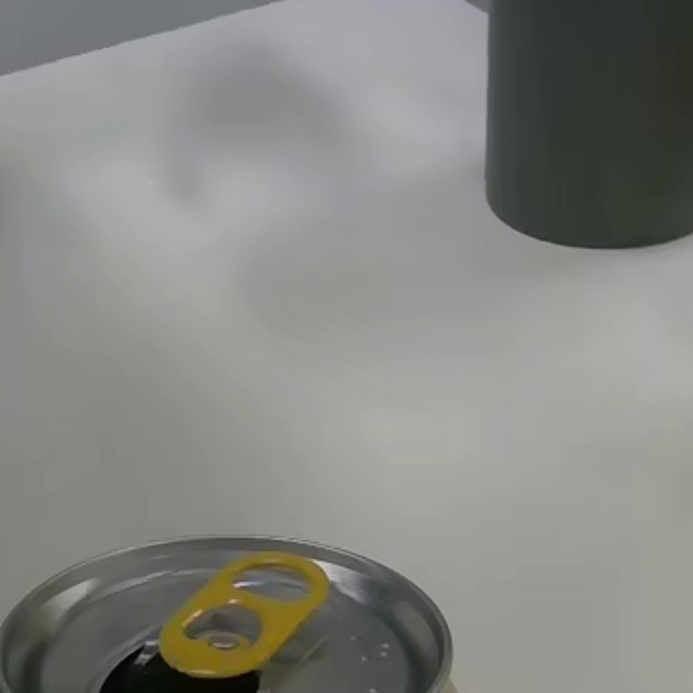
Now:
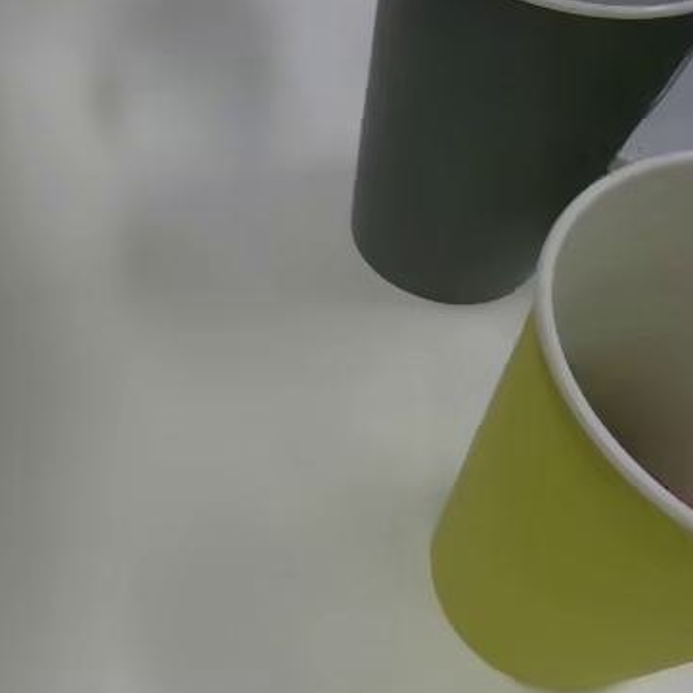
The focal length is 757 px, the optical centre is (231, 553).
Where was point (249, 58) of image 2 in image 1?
[317, 124]
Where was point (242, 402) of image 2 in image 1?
[453, 396]
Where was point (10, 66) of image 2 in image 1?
[83, 189]
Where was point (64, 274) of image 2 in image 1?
[195, 331]
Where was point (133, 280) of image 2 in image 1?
[273, 317]
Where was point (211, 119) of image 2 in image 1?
[299, 174]
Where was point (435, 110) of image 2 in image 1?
out of view
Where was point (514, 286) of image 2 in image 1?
out of view
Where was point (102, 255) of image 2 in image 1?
[231, 305]
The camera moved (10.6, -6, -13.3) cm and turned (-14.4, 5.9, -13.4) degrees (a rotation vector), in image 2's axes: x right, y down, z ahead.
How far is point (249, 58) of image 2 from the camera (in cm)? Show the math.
Same point in image 1: (317, 124)
Lens distortion: too large to triangulate
Depth by eye ~ 71.9 cm
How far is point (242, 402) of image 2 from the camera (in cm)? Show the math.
Same point in image 1: (453, 396)
Lens distortion: small
With the camera's turn undone = (453, 396) rotated by (14.4, -5.9, 13.4) degrees = (439, 243)
Shift in x = 439 - 242 = 197 px
Pixels from centre = 439 - 231 = 208 px
Depth = (focal length * move right - pixels from centre * move ahead) / shift = (757 * 10.6 - 208 * (-13.3)) / 197 = (8024.2 - (-2766.4)) / 197 = 10790.6 / 197 = 54.8 cm
